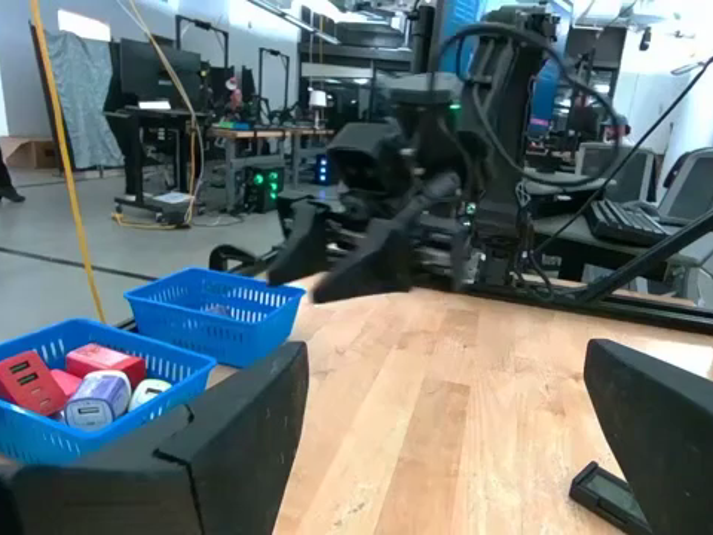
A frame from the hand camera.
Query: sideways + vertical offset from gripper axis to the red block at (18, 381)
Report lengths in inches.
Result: Move 10.3 inches to the left and 4.6 inches down.
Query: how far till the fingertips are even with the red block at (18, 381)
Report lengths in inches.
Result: 6.7 inches along the approach axis.
